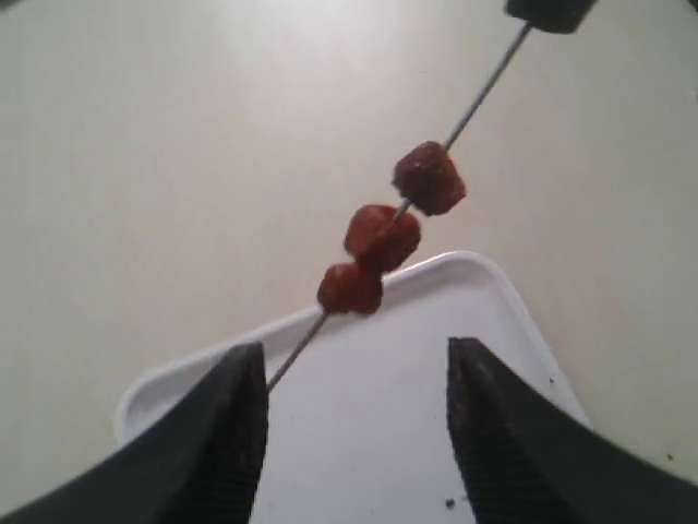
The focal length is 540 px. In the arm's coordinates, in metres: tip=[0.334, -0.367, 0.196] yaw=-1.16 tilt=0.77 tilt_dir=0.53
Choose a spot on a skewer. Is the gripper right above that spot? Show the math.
Skewer: at (303, 341)
Spot straight below the gripper: (391, 436)
Offset right in the picture ≈ -0.053 m
Offset up in the picture ≈ 0.056 m
Picture right, in the arm's axes = (cos(yaw), sin(yaw)) = (cos(-1.16), sin(-1.16)) = (0.399, -0.917)
Picture up, in the arm's axes = (-sin(yaw), cos(yaw)) = (0.917, 0.399)
Move = offset right × picture right + offset up × picture up = -0.053 × (0.399, -0.917) + 0.056 × (0.917, 0.399) = (0.030, 0.071) m
New position = tip + move = (0.334, -0.367) + (0.030, 0.071) = (0.364, -0.296) m
Distance to move = √(0.030² + 0.071²) = 0.077 m
Lined up (within 0.02 m)? 0.077 ≥ 0.02, so no
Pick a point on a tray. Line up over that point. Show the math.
Tray: at (360, 452)
Spot straight below the gripper: (391, 436)
Offset right in the picture ≈ -0.018 m
Offset up in the picture ≈ -0.009 m
Picture right, in the arm's axes = (cos(yaw), sin(yaw)) = (cos(-1.16), sin(-1.16)) = (0.399, -0.917)
Picture up, in the arm's axes = (-sin(yaw), cos(yaw)) = (0.917, 0.399)
Move = offset right × picture right + offset up × picture up = -0.018 × (0.399, -0.917) + (-0.009) × (0.917, 0.399) = (-0.015, 0.013) m
New position = tip + move = (0.334, -0.367) + (-0.015, 0.013) = (0.319, -0.354) m
Distance to move = √((-0.015)² + 0.013²) = 0.01985 m
Lined up before the move (within 0.02 m)? 0.01985 < 0.02, so yes
